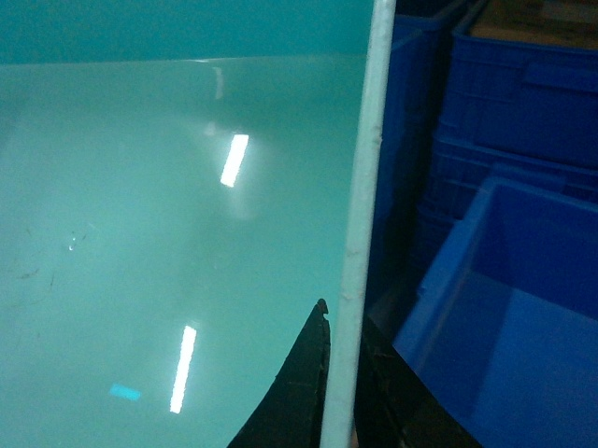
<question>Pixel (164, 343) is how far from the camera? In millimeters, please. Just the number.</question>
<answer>161</answer>
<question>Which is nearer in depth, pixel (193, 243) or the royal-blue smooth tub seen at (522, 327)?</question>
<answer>pixel (193, 243)</answer>
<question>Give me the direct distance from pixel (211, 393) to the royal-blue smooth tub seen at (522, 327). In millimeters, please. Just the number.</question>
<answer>478</answer>
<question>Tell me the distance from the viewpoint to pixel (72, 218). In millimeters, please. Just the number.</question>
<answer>189</answer>
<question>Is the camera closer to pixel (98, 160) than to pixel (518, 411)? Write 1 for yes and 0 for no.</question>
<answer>1</answer>
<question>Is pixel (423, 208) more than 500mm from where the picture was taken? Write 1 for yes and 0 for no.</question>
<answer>1</answer>
